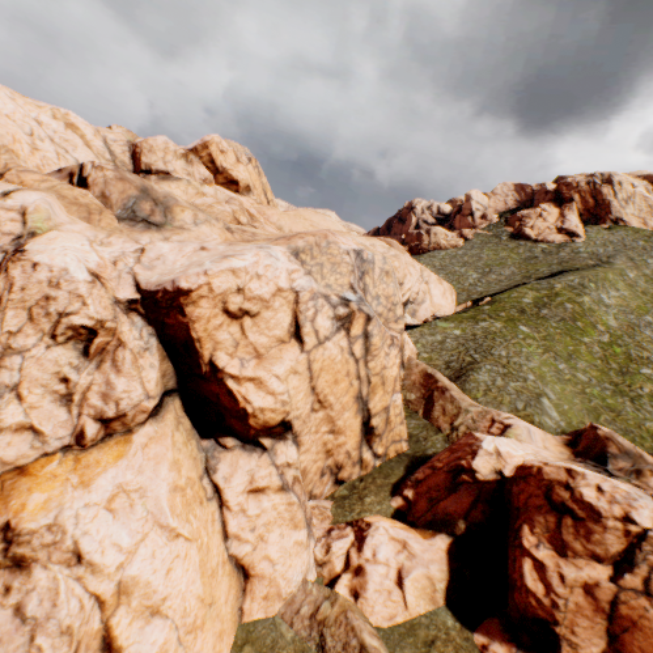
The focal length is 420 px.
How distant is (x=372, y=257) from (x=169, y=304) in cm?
1454

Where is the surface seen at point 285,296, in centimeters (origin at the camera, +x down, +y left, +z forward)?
(-163, 220, 2225)

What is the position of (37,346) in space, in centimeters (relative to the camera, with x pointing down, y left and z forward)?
(84, 1253, 1740)

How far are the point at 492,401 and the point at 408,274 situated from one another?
17.0m

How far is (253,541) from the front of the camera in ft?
63.8

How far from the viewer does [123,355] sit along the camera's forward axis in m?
18.6

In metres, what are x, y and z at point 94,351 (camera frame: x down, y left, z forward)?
(1.08, 10.25, 17.93)

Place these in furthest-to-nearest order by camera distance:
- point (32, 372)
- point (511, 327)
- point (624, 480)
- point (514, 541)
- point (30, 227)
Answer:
point (511, 327), point (624, 480), point (30, 227), point (514, 541), point (32, 372)

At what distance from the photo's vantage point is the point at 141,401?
18.3m

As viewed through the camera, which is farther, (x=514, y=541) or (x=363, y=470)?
(x=363, y=470)

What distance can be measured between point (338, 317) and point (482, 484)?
477 inches

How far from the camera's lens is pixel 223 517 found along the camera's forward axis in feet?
64.5

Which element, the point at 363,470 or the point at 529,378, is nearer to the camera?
the point at 363,470

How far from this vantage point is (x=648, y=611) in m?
16.1

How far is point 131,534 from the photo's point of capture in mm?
15462

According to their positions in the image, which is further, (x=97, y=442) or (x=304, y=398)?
(x=304, y=398)

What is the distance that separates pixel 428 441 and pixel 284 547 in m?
15.1

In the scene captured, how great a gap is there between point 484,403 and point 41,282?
31855 mm

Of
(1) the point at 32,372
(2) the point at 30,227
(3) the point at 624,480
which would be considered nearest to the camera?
(1) the point at 32,372

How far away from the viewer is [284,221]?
41.7m

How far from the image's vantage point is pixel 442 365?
40.4m

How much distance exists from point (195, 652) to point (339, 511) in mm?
10885

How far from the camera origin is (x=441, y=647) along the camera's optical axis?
17.7 meters
